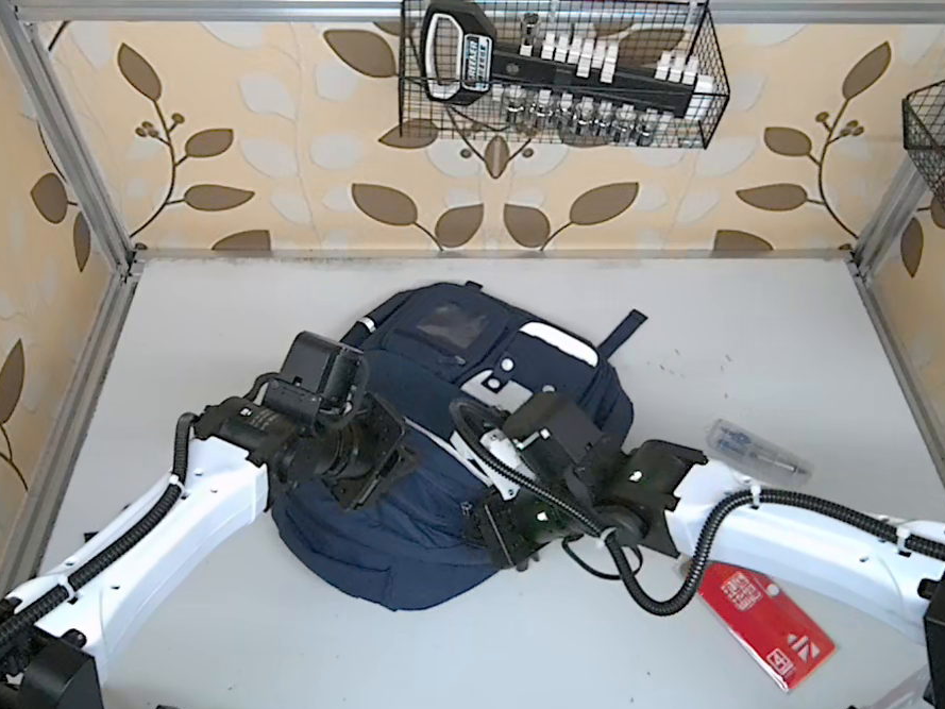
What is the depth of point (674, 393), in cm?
107.0
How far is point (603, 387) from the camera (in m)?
1.012
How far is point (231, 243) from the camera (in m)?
1.252
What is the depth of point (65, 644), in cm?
42.6
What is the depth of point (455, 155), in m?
1.124
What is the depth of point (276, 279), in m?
1.228
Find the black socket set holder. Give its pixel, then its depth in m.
(462, 58), 0.876 m
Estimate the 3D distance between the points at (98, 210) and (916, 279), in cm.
123.9
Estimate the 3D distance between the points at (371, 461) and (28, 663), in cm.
33.0
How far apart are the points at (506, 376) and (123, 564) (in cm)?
58.3
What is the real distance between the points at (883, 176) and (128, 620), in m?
1.153
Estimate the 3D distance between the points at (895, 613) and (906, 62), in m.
0.815
